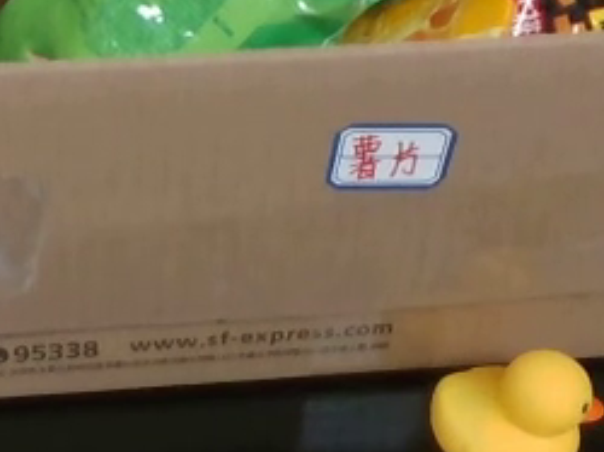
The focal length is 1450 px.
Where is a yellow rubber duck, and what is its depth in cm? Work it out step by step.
Pixel: (508, 421)
Edges: (442, 445), (597, 400)
Size in pixels = sqrt((597 - 442)^2 + (445 - 400)^2) = 161 px
Real size ≈ 5.4 cm
Distance = focal length * real size / size in pixels = 1450 * 5.4 / 161 = 48.6 cm
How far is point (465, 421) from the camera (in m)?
0.50
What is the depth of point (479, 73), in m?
0.43
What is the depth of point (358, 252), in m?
0.48
